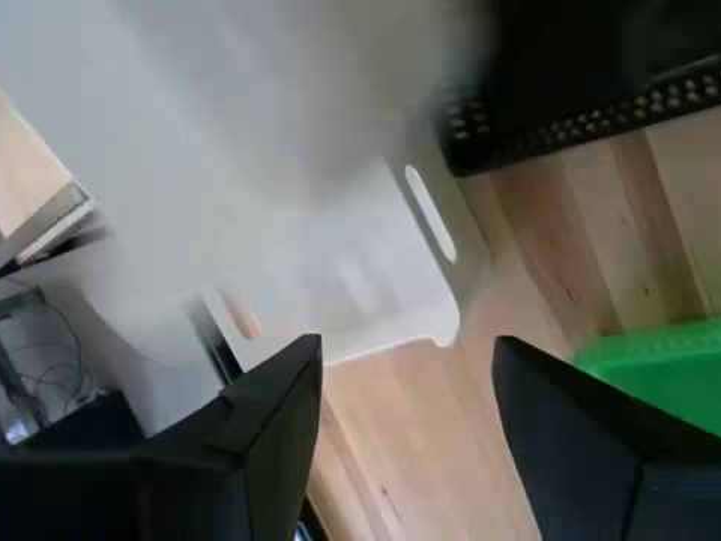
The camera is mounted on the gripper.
depth gap pixel (113, 356) vs pixel (419, 505): 218.2 cm
farther target (pixel (190, 433), pixel (134, 346)): pixel (134, 346)
larger camera distance pixel (597, 110) or pixel (251, 374): pixel (597, 110)
